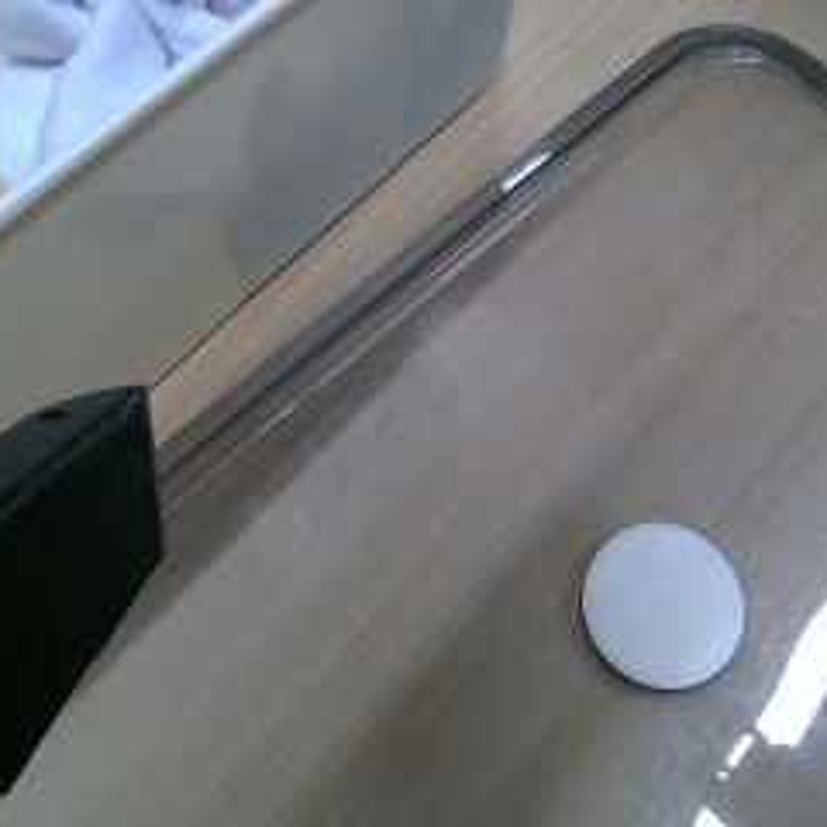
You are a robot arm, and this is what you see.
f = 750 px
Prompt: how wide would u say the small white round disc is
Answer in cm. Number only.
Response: 3.5

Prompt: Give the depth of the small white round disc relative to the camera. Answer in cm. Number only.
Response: 16.4

